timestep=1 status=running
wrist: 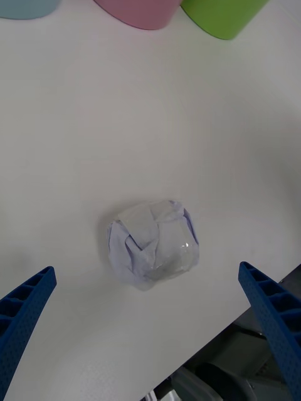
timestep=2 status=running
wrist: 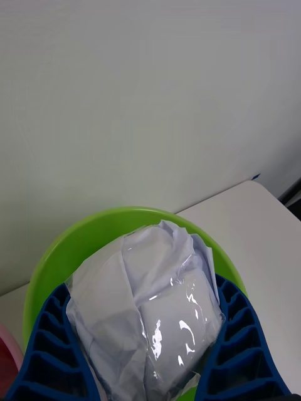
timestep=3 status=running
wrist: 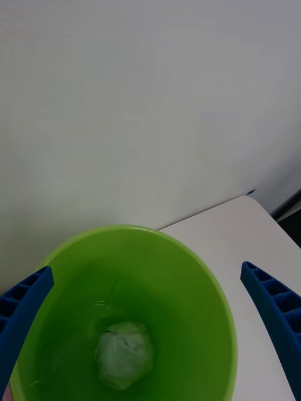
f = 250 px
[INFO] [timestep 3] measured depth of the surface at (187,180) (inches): 16.4
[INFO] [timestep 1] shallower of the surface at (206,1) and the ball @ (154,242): ball @ (154,242)
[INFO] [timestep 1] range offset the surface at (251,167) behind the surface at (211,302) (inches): 3.7
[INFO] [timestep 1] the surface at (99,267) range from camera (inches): 8.9
